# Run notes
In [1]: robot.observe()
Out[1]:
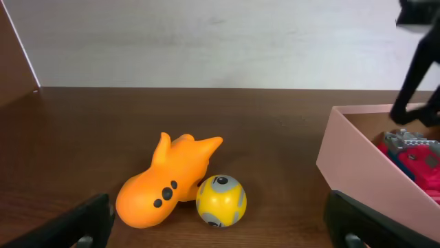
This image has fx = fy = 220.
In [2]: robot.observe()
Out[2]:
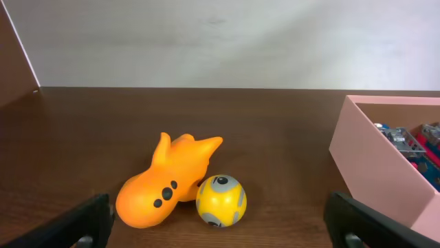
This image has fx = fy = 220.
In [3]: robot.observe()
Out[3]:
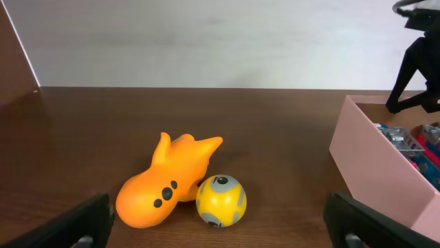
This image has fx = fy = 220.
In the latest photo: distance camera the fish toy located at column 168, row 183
252 millimeters
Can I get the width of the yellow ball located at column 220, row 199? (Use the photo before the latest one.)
57 millimeters
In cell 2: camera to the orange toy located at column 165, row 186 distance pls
250 millimeters
